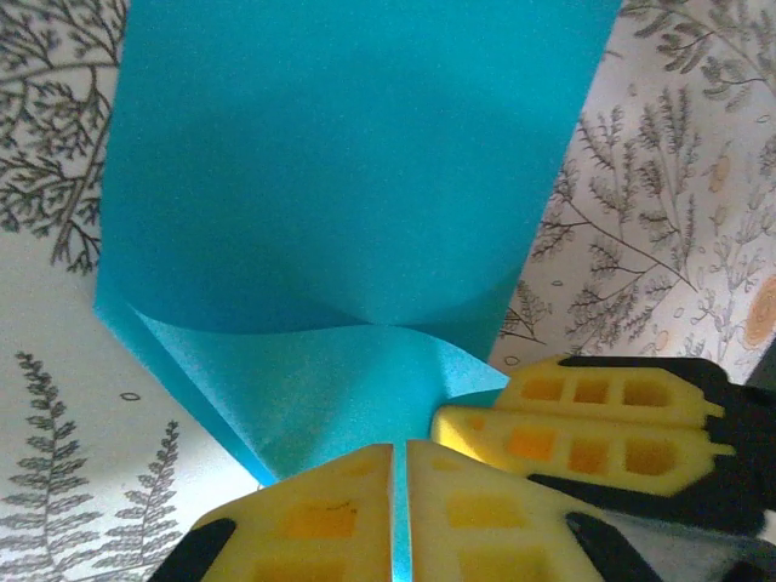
Determine if the end effector, advanced 5.2 centimeters along its pointing direction, would still be short of the teal paper sheet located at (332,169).
Nope.

how to center the jaws on the teal paper sheet? left or right, up or down, how much
No need to be exact.
1 centimeter to the left, 5 centimeters up.

